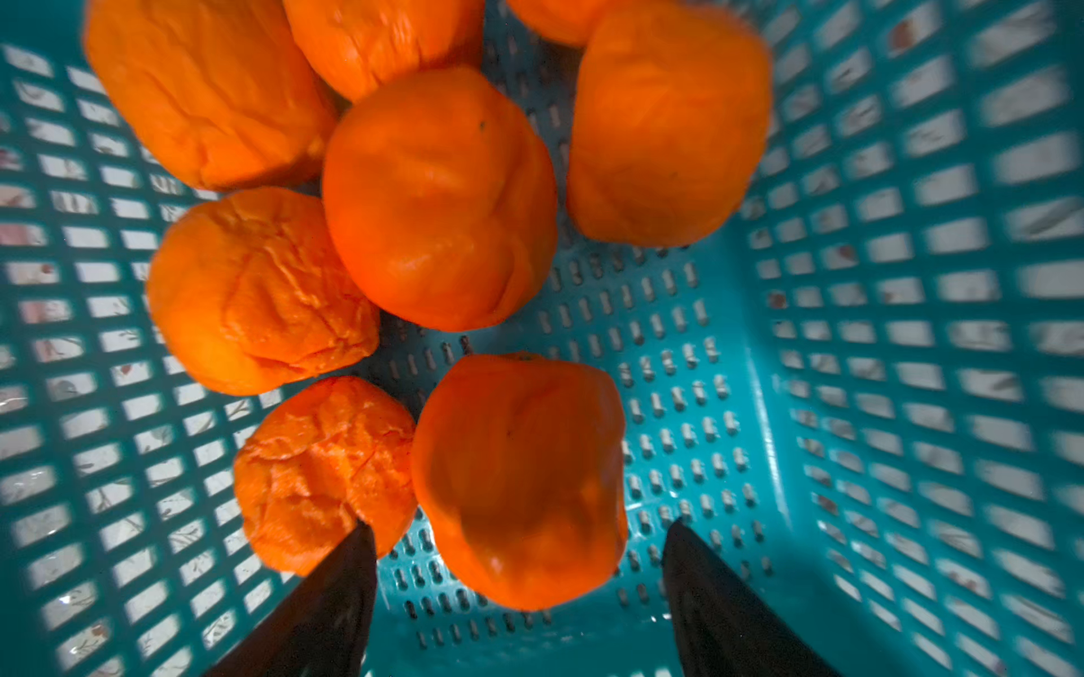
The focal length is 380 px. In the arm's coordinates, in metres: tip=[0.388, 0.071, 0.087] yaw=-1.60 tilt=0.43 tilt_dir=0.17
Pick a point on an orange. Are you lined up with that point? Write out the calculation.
Orange: pixel (516, 469)
Where the gripper would land: (528, 548)
Gap right in the picture ≈ -0.003 m
Gap up in the picture ≈ 0.021 m
Picture right, in the arm's axes = (cos(yaw), sin(yaw)) = (cos(-1.60), sin(-1.60)) = (-0.029, -1.000)
Picture up, in the arm's axes = (-sin(yaw), cos(yaw)) = (1.000, -0.029)
Move = gap right × picture right + gap up × picture up = -0.003 × (-0.029, -1.000) + 0.021 × (1.000, -0.029) = (0.021, 0.002) m
Goal = tip + move = (0.388, 0.071) + (0.021, 0.002) = (0.409, 0.073) m
Distance to move = √(0.021² + 0.002²) = 0.021 m
Lined up (within 0.02 m)? 0.021 ≥ 0.02, so no
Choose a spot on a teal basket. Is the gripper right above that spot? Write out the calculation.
Teal basket: pixel (879, 351)
Where the gripper would land: (528, 548)
Gap right in the picture ≈ 0.098 m
Gap up in the picture ≈ 0.046 m
Picture right, in the arm's axes = (cos(yaw), sin(yaw)) = (cos(-1.60), sin(-1.60)) = (-0.029, -1.000)
Picture up, in the arm's axes = (-sin(yaw), cos(yaw)) = (1.000, -0.029)
Move = gap right × picture right + gap up × picture up = 0.098 × (-0.029, -1.000) + 0.046 × (1.000, -0.029) = (0.043, -0.099) m
Goal = tip + move = (0.388, 0.071) + (0.043, -0.099) = (0.431, -0.028) m
Distance to move = √(0.043² + (-0.099)²) = 0.108 m
Lined up (within 0.02 m)? 0.108 ≥ 0.02, so no
